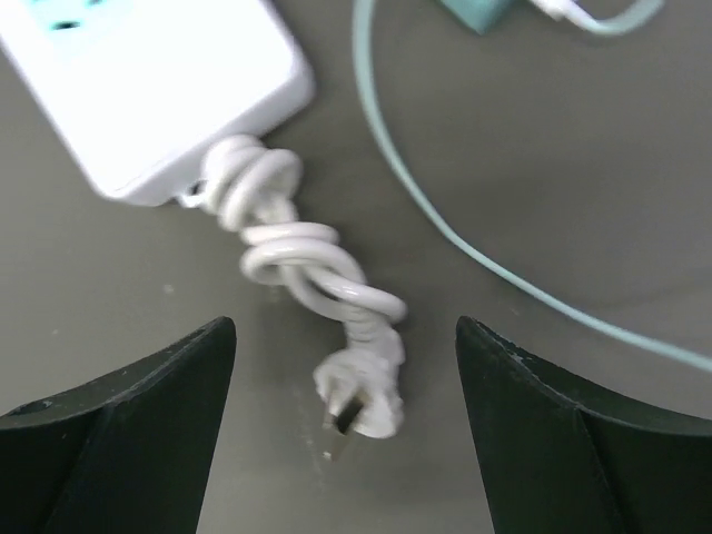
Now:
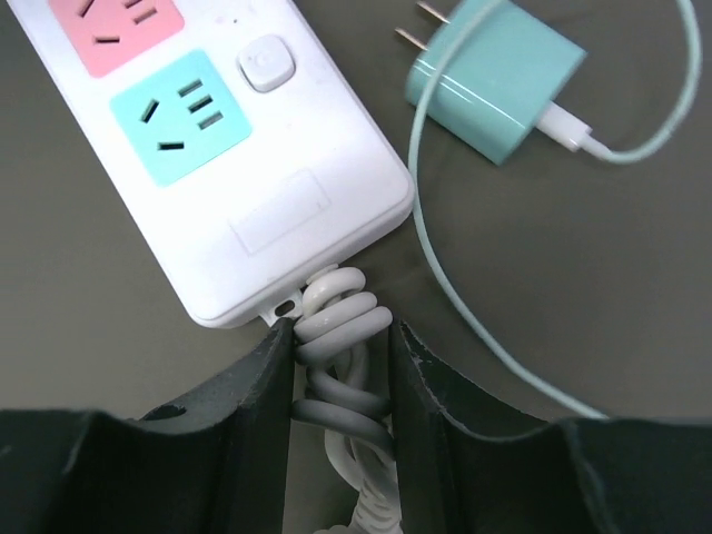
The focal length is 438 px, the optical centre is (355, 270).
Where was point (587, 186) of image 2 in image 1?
[569, 60]
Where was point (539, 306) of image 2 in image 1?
[501, 180]
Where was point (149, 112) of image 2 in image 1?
out of view
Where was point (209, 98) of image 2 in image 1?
out of view
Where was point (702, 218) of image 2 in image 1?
[686, 102]
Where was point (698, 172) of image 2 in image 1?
[691, 52]
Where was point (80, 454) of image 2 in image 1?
on the gripper
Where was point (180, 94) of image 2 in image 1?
out of view
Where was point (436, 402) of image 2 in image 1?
on the gripper
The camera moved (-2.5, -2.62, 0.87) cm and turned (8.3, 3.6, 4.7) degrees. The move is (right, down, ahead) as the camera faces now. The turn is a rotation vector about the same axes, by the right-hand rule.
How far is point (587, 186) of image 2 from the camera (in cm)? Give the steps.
Match in image 1: (569, 60)
Lens distortion: small
Without the rotation = (569, 60) rotated by (-8.3, -3.6, -4.7) degrees = (511, 124)
Shift in x = 511 - 587 = -76 px
Pixels from centre = 511 - 355 = 156 px
Depth = (focal length * move right - pixels from centre * move ahead) / shift = (438 * (-2.5) - 156 * 0.87) / (-76) = (-1095 - 135.72) / (-76) = -1230.72 / (-76) = 16.2 cm
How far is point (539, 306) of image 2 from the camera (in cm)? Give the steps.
Match in image 1: (501, 180)
Lens distortion: small
Without the rotation = (501, 180) rotated by (-8.3, -3.6, -4.7) degrees = (463, 236)
Shift in x = 463 - 539 = -76 px
Pixels from centre = 463 - 355 = 108 px
Depth = (focal length * move right - pixels from centre * move ahead) / shift = (438 * (-2.5) - 108 * 0.87) / (-76) = (-1095 - 93.96) / (-76) = -1188.96 / (-76) = 15.6 cm
